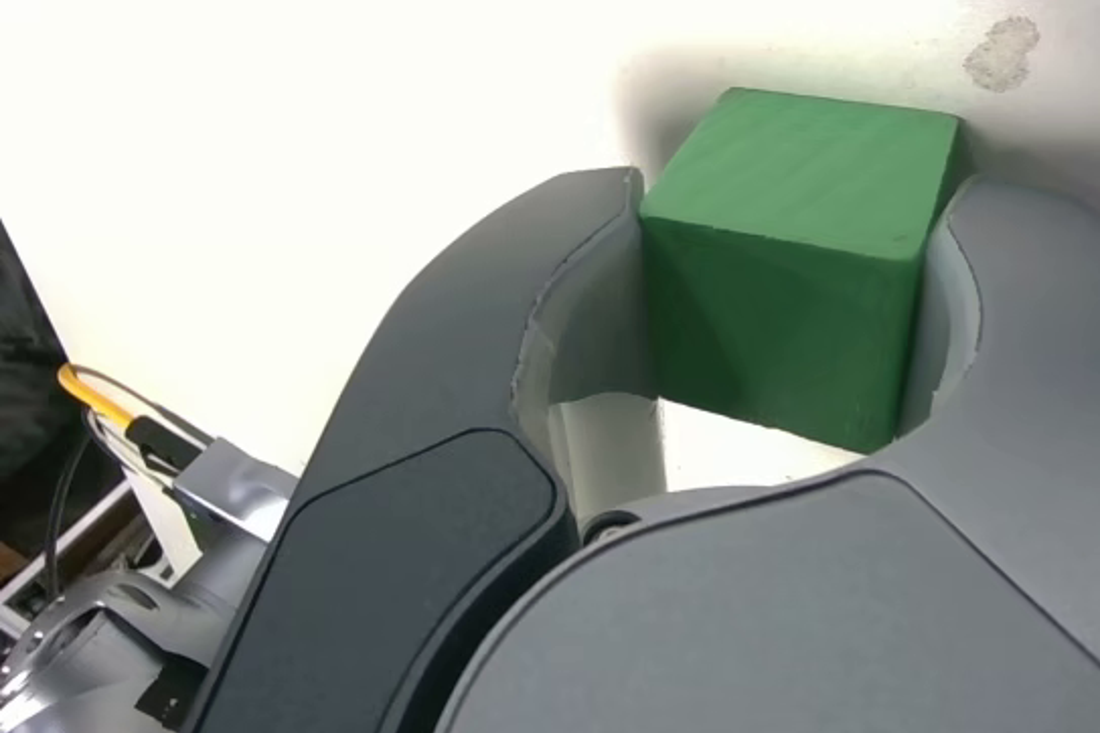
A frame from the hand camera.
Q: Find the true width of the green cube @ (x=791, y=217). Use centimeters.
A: 3.7 centimeters
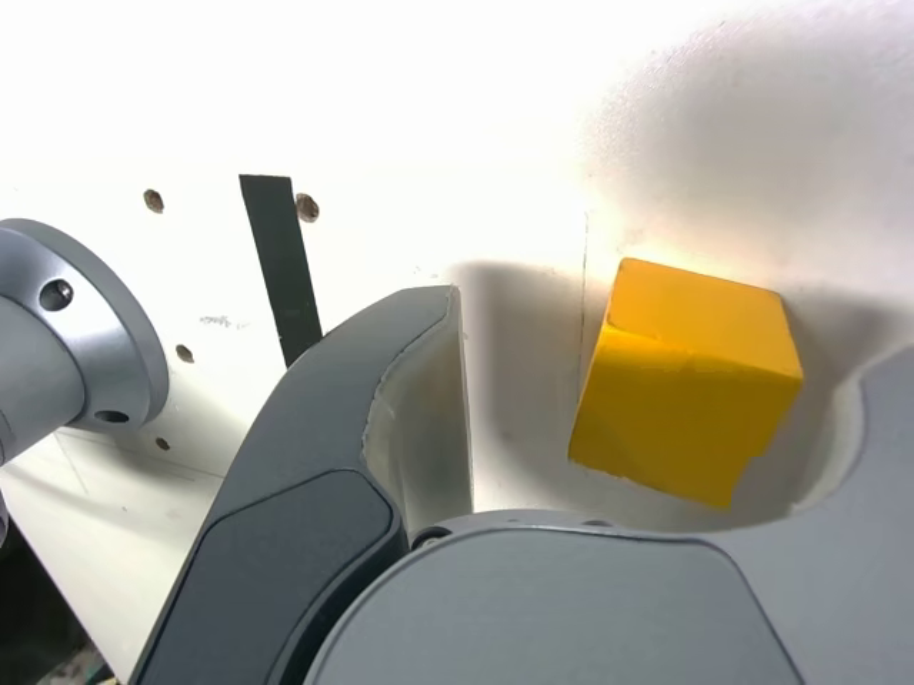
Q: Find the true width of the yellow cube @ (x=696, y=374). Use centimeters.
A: 4.0 centimeters
